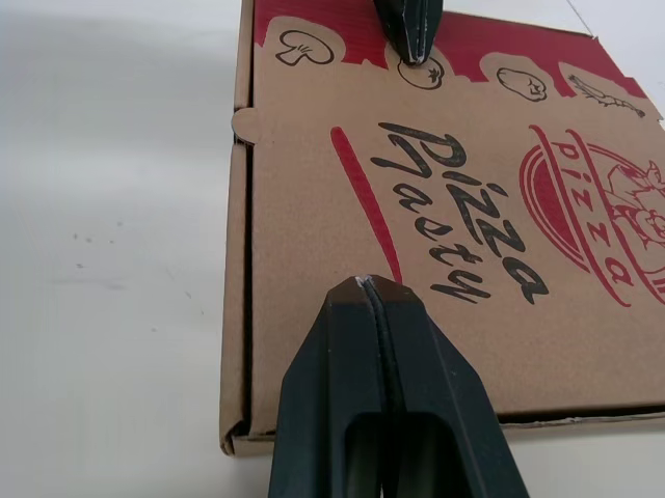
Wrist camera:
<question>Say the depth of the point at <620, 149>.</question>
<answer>6.3 in</answer>
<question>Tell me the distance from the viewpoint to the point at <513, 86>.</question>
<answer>6.5 in</answer>
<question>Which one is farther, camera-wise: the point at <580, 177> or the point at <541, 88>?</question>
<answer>the point at <541, 88></answer>
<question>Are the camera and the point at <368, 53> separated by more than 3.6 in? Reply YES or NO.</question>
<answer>YES</answer>
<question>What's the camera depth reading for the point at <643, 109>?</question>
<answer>6.7 in</answer>
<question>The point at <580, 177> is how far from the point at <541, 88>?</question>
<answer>1.9 in</answer>
